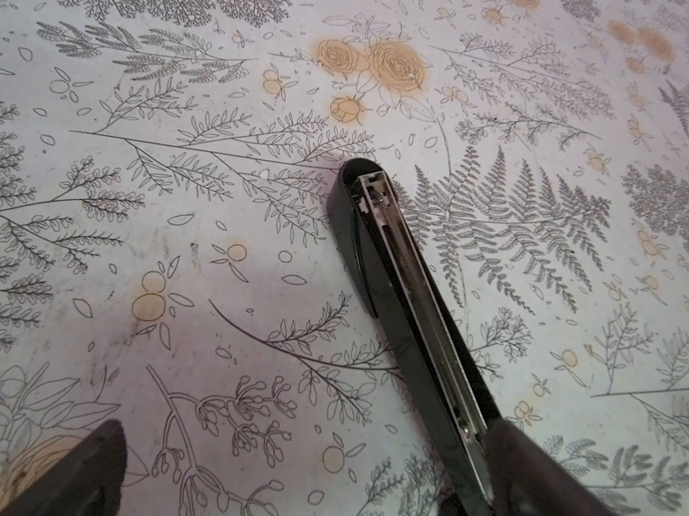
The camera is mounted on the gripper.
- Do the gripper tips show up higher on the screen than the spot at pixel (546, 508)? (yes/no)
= yes
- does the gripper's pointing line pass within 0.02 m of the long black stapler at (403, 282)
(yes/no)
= no
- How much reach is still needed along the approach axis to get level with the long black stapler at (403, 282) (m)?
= 0.067
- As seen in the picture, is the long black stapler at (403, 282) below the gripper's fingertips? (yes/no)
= no
